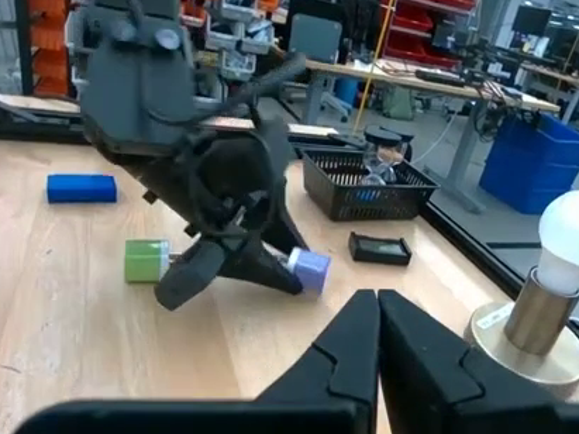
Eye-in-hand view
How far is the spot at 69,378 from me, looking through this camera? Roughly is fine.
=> 29 centimeters
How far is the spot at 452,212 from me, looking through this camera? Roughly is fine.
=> 294 centimeters
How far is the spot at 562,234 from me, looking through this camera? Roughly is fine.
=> 30 centimeters
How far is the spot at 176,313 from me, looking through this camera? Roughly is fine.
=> 36 centimeters
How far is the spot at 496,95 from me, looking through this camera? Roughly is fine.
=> 264 centimeters
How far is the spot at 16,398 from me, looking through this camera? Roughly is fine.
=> 27 centimeters
